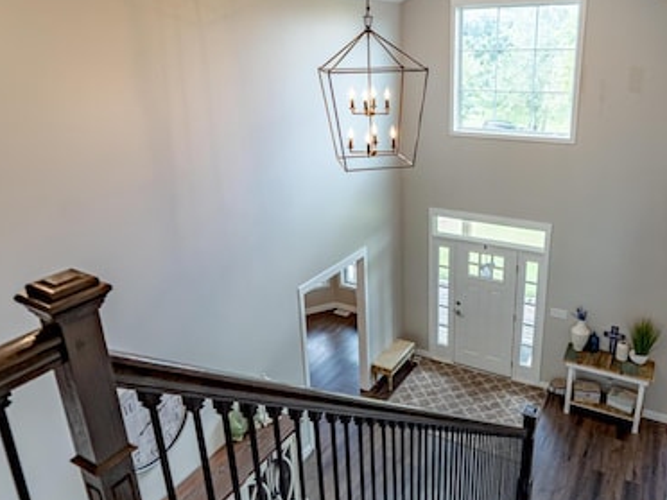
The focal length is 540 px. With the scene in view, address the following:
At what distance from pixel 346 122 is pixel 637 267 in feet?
11.5

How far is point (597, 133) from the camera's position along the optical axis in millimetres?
5321

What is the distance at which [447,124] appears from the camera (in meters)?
6.25

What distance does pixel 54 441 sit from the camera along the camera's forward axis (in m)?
3.41

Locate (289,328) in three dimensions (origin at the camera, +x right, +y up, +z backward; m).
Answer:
(-0.39, -0.74, -5.31)

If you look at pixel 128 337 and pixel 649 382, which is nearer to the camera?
pixel 128 337

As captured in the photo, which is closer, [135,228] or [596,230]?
[135,228]

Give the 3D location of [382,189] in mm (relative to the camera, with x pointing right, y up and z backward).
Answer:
(615, 742, -6474)

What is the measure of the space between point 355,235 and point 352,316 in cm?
276

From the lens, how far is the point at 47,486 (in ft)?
11.2

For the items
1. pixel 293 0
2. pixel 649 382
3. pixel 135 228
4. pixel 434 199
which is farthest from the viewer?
pixel 434 199

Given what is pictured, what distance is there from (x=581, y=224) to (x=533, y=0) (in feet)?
8.11

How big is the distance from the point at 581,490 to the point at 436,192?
3572mm

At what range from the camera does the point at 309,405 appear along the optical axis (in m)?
1.51

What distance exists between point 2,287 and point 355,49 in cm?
393

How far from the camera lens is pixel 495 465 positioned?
14.7 ft

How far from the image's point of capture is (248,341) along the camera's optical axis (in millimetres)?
4808

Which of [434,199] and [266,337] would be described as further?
[434,199]

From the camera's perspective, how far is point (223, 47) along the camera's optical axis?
4.07 m

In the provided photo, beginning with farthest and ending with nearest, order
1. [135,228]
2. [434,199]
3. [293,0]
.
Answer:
[434,199], [293,0], [135,228]

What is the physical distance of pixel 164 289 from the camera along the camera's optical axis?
396 cm

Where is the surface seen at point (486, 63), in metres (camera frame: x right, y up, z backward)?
(1.75, 2.13, -5.88)

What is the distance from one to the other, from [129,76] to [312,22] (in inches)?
79.3
